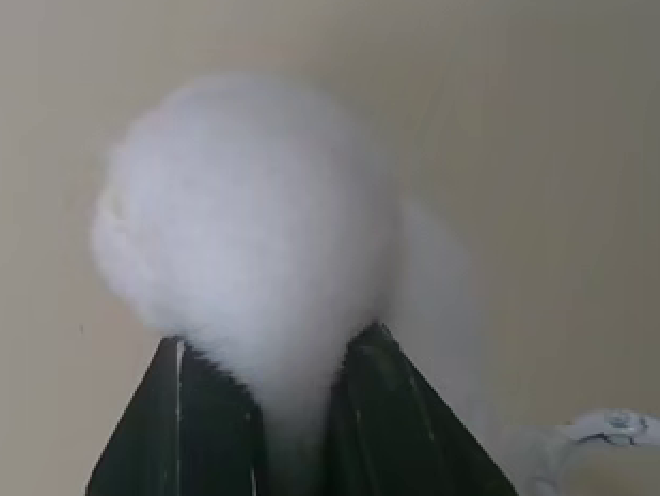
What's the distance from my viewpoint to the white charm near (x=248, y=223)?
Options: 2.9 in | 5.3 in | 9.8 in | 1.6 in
2.9 in
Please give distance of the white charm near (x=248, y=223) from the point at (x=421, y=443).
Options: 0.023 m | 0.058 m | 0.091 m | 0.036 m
0.023 m
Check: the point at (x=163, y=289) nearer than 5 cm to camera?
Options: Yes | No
No
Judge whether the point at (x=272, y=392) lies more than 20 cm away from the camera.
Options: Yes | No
No
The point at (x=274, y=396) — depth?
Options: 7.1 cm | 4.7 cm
7.1 cm
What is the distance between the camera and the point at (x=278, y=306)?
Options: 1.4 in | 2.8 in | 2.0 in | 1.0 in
2.8 in
